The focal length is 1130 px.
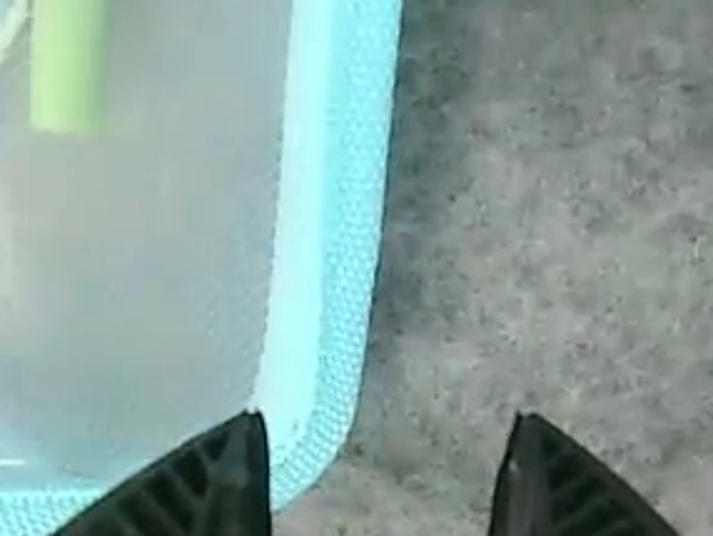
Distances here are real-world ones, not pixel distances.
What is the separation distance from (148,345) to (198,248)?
0.02m

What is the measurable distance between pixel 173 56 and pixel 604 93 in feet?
0.22

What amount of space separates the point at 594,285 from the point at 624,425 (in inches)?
1.07

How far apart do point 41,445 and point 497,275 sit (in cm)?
8.6

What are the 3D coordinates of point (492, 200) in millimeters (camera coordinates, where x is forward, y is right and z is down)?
(184, 22, -11)

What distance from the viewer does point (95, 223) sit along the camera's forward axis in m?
0.18

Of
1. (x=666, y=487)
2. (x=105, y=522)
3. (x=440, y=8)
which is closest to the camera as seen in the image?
(x=105, y=522)

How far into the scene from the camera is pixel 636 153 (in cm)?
18.1

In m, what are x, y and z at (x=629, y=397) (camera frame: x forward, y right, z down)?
(0.197, 0.047, 0.022)

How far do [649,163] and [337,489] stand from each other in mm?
79

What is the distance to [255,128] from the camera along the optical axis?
7.05 inches

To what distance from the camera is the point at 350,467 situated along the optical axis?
0.664ft

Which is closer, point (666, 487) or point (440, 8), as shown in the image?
point (440, 8)

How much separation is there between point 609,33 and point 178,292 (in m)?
0.08

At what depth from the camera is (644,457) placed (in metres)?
0.20

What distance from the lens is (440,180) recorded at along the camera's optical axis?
0.599 ft

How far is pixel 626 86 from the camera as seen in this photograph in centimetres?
17.7

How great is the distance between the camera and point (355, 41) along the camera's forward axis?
16.9 cm

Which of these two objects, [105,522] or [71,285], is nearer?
[105,522]

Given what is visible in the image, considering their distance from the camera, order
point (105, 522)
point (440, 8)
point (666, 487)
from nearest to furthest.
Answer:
1. point (105, 522)
2. point (440, 8)
3. point (666, 487)

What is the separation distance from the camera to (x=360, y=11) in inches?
6.60

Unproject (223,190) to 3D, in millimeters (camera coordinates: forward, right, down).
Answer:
(183, -22, -13)
